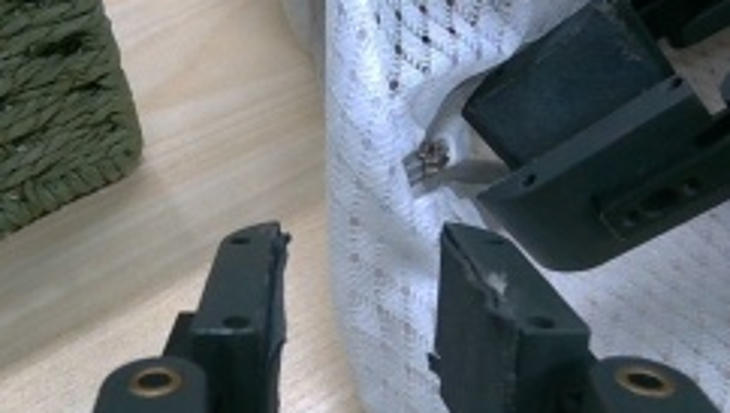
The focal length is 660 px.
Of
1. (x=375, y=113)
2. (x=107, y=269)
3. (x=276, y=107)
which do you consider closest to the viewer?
(x=375, y=113)

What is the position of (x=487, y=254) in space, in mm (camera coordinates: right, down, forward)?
(16, 7, 90)

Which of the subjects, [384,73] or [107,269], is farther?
[107,269]

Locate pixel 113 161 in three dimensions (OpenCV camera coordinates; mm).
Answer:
(-63, -11, 160)

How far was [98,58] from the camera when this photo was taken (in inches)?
5.50

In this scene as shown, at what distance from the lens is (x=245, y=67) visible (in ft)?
0.66

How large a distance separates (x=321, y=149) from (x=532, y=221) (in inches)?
3.02

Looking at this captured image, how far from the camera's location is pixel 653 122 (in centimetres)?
11.1

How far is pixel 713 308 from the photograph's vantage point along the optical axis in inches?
6.25

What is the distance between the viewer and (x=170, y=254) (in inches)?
6.21

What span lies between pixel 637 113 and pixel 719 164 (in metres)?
0.01

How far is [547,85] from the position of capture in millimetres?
143

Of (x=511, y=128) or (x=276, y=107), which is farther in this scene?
(x=276, y=107)

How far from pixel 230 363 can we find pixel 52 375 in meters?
0.09

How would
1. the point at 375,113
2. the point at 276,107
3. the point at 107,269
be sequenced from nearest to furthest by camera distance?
1. the point at 375,113
2. the point at 107,269
3. the point at 276,107

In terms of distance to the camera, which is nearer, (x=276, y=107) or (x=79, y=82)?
(x=79, y=82)

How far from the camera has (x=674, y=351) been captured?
0.497 feet

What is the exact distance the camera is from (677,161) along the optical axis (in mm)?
112

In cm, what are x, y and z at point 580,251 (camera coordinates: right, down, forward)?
(3.9, 0.8, 12.4)

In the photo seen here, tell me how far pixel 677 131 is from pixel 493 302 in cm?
5.2

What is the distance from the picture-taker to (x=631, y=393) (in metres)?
0.07

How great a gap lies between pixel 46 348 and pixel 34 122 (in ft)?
0.17
